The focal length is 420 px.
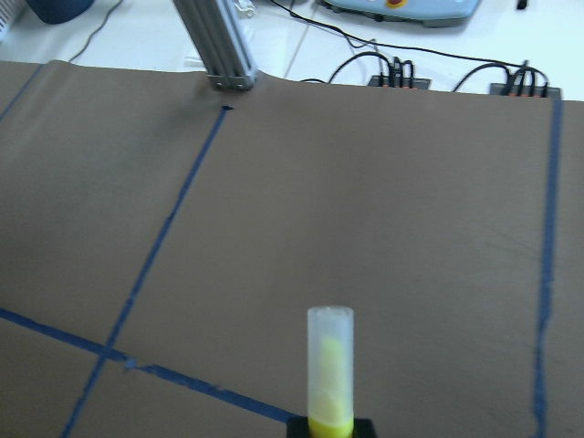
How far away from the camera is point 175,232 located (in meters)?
0.497

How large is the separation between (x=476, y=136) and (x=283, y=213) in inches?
9.20

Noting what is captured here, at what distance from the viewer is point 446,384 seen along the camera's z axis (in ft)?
1.167

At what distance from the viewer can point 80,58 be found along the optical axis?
0.915 m

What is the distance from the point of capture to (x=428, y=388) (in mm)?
357

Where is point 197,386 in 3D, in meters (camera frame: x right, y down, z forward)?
(-0.090, 0.160, 0.400)

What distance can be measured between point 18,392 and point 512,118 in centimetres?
60.9

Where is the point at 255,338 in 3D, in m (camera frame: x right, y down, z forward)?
(-0.036, 0.118, 0.411)

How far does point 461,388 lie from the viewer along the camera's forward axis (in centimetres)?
35.2

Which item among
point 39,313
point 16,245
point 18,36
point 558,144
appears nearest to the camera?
point 558,144

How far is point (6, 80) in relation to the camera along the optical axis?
29.29 inches

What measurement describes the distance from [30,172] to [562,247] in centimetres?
67.2

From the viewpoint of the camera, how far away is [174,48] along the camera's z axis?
858 millimetres

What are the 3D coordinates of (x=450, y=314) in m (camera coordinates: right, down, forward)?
(0.143, 0.088, 0.384)

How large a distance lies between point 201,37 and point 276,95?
0.119 meters

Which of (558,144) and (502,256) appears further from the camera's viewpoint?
(558,144)

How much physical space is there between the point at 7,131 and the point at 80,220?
0.866ft

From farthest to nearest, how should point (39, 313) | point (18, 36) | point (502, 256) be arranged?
point (18, 36), point (39, 313), point (502, 256)

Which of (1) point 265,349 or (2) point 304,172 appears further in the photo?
(2) point 304,172

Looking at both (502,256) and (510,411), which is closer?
(510,411)

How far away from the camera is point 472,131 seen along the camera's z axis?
478 millimetres

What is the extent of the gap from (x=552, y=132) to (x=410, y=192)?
0.547ft

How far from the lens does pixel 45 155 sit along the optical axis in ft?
2.031
